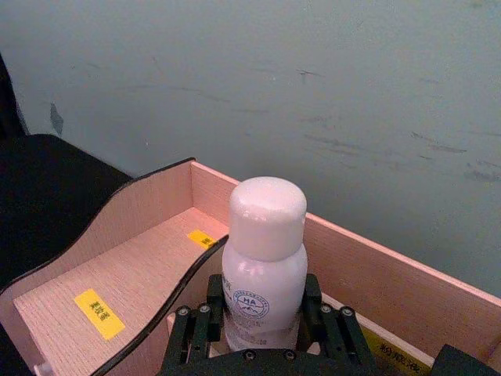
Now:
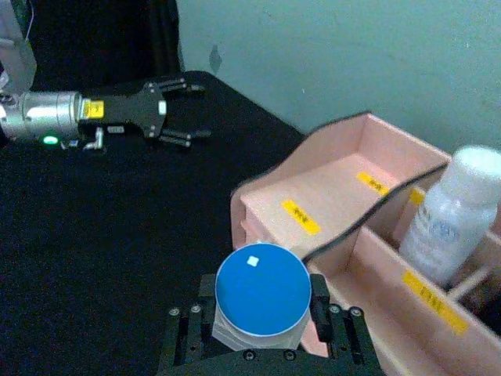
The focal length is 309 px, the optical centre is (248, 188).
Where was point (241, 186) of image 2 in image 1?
[13, 286]
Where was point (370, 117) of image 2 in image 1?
[193, 164]
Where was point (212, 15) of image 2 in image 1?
[42, 71]
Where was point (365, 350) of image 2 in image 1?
on the gripper
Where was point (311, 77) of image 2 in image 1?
[150, 128]
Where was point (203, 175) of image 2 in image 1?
[13, 264]
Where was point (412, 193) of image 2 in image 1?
hidden
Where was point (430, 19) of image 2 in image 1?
[237, 56]
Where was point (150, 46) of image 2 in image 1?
out of view
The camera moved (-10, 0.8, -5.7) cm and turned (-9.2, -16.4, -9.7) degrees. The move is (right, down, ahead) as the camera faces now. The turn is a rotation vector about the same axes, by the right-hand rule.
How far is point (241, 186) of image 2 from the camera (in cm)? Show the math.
Same point in image 1: (13, 286)
Lens distortion: small
With the camera's turn undone = (13, 286) rotated by (9.2, 16.4, 9.7) degrees = (127, 196)
Disparity in x = 127 − 241 = -114 px
Pixels from centre = 127 − 248 = -121 px
Depth = (focal length × move right − pixels from centre × move ahead) / disparity = (309 × (-10) − (-121) × (-5.7)) / (-114) = (-3090 − 689.7) / (-114) = -3779.7 / (-114) = 33.2 cm
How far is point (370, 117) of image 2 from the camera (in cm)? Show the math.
Same point in image 1: (193, 164)
Lens distortion: small
With the camera's turn undone = (193, 164) rotated by (9.2, 16.4, 9.7) degrees = (291, 112)
Disparity in x = 291 − 370 = -79 px
Pixels from centre = 291 − 248 = 43 px
Depth = (focal length × move right − pixels from centre × move ahead) / disparity = (309 × (-10) − 43 × (-5.7)) / (-79) = (-3090 − (-245.1)) / (-79) = -2844.9 / (-79) = 36.0 cm
